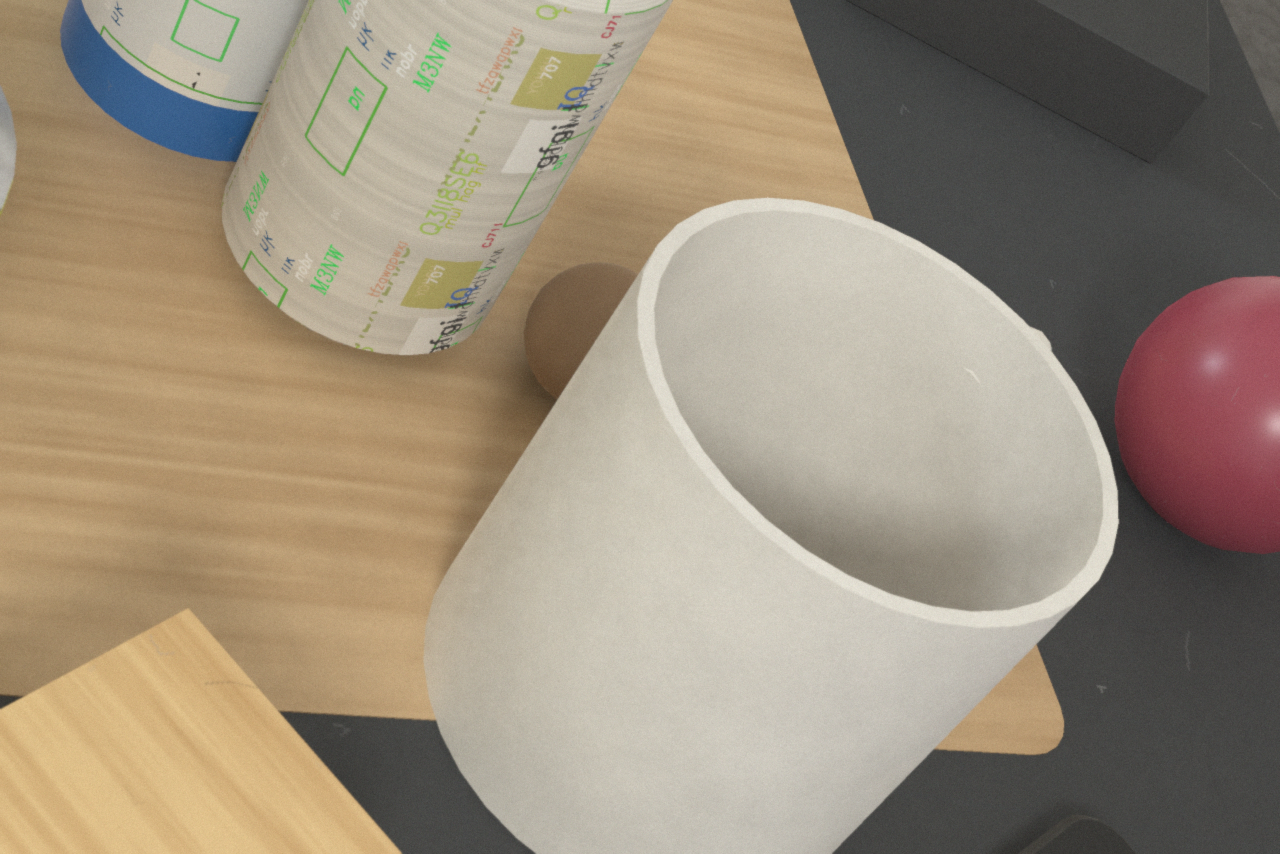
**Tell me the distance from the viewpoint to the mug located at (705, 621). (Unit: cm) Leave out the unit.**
35.2

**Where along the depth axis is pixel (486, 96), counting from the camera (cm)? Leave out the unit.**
40.4

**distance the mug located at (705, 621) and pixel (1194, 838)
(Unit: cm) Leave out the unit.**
17.4

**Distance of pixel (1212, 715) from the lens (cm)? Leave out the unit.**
50.5

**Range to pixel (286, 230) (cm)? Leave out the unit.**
43.7

